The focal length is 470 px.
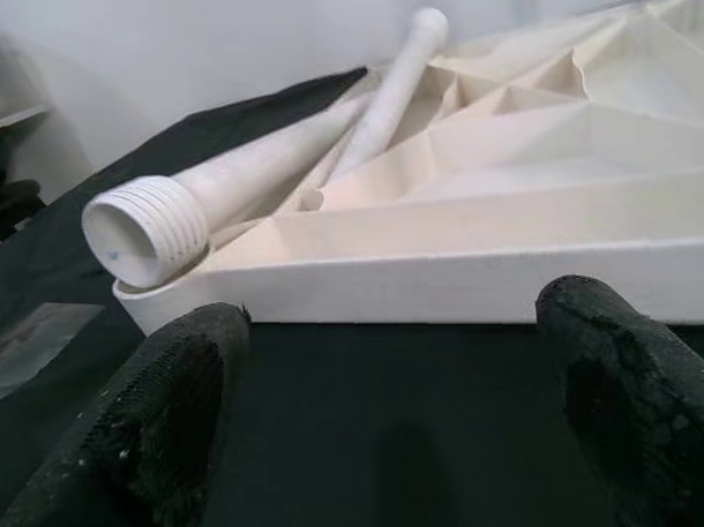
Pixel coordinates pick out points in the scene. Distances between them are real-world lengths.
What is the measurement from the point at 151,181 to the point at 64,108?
83.1cm

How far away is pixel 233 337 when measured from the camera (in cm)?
8.9

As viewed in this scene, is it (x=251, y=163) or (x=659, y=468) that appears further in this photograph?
(x=251, y=163)

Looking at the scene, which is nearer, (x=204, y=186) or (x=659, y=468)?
(x=659, y=468)

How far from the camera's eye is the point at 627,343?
6.8 cm

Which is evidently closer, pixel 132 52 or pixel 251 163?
pixel 251 163

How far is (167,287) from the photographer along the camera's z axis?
24.3cm

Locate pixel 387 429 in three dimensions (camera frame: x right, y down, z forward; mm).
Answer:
(13, 61, 172)

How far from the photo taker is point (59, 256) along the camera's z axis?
42.8cm

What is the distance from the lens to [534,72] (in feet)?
1.12

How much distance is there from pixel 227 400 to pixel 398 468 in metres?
0.09

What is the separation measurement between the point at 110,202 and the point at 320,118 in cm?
20.9

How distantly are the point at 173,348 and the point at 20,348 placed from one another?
0.997ft

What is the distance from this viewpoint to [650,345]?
0.218 feet

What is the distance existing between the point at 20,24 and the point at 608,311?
1085 mm

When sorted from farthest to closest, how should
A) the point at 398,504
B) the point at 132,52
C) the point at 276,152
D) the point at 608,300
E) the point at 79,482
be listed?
the point at 132,52 → the point at 276,152 → the point at 398,504 → the point at 608,300 → the point at 79,482

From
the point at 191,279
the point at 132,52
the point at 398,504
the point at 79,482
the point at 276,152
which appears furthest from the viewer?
the point at 132,52

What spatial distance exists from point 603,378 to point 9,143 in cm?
116.6

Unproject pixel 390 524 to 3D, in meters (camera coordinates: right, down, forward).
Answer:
(0.012, 0.078, 0.141)

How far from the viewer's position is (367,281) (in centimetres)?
20.3

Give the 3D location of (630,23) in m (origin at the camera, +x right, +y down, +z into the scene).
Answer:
(0.229, -0.197, 0.381)

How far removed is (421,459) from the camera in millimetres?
157

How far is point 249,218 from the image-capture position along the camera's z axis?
0.998 ft
